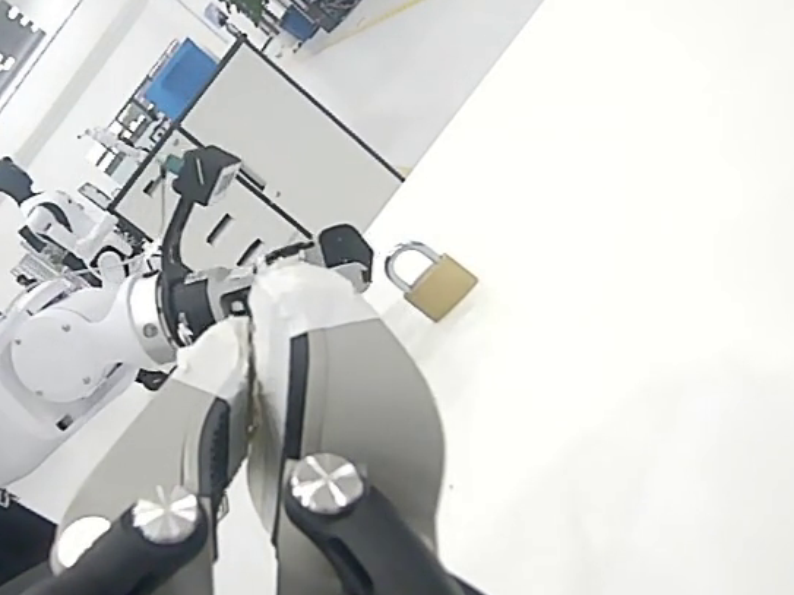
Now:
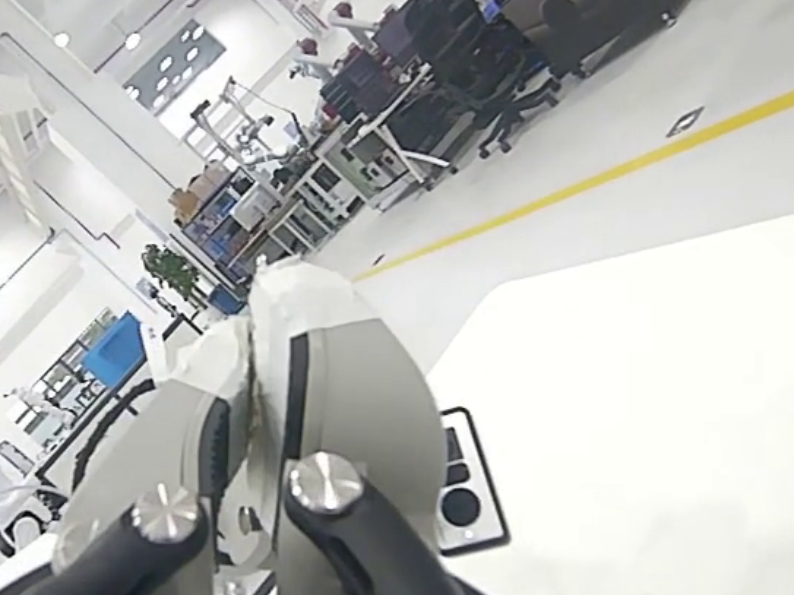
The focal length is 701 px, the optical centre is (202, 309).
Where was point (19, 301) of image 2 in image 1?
[84, 38]
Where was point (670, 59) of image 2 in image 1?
out of view
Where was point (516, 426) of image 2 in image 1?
[560, 114]
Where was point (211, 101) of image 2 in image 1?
out of view
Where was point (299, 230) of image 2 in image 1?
out of view
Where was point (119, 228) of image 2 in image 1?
out of view
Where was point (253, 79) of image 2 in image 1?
out of view
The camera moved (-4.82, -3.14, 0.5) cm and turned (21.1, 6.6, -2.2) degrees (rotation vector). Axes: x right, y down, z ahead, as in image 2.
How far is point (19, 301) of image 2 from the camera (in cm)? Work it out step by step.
Match in image 1: (84, 38)
Lens distortion: small
With the camera's turn undone = (84, 38) rotated by (-21.1, -6.6, 2.2) degrees = (15, 300)
Disparity in x = 15 − 19 = -4 px, too small to triangulate
Estimated depth ≈ 669.6 cm
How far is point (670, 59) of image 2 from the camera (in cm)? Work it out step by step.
Match in image 1: out of view, so can't triangulate
Estimated depth ≈ 323.1 cm
